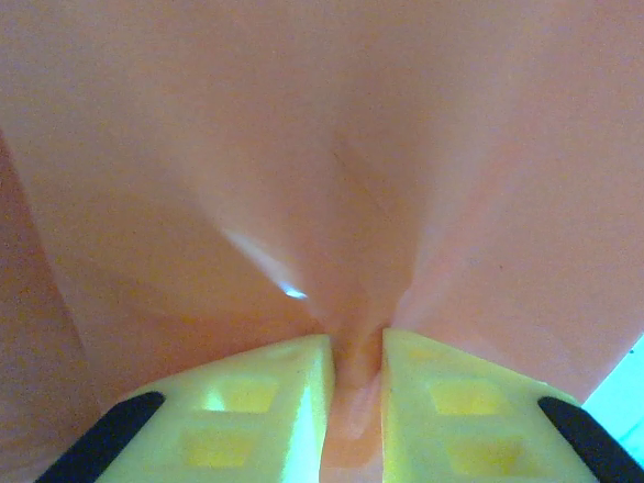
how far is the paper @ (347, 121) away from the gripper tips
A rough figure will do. 5 centimetres
